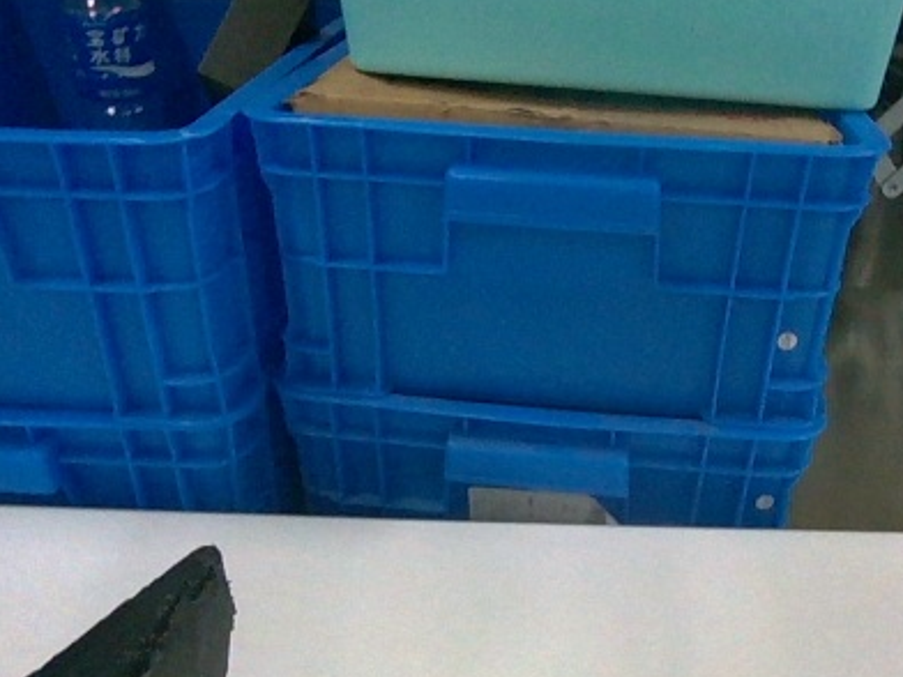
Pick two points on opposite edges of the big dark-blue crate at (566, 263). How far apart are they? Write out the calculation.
Real size ≈ 28.6 cm
Endpoints: (284, 259), (839, 267)
Size in pixels = √((839 − 284)² + (267 − 259)²) = 555 px
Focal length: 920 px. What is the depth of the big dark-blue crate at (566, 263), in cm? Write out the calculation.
Depth = focal length × real size / size in pixels = 920 × 28.6 / 555 = 47.4 cm
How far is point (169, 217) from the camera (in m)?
0.43
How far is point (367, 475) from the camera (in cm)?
54.6
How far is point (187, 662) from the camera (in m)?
0.09
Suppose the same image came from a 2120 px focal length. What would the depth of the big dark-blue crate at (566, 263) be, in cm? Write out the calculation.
Depth = focal length × real size / size in pixels = 2120 × 28.6 / 555 = 109.2 cm
